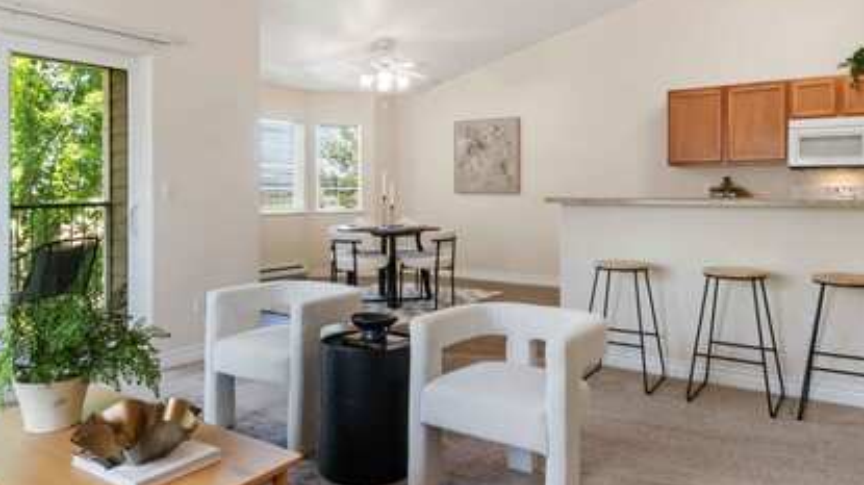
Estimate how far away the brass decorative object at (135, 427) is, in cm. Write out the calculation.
Edge pixels: (71, 436), (198, 424)
Real size ≈ 32.4 cm
Apparent size = √((198 − 71)² + (436 − 424)²) = 128 px
Focal length ≈ 650 px
Depth = focal length × real size ÷ apparent size = 650 × 32.4 ÷ 128 = 164.5 cm
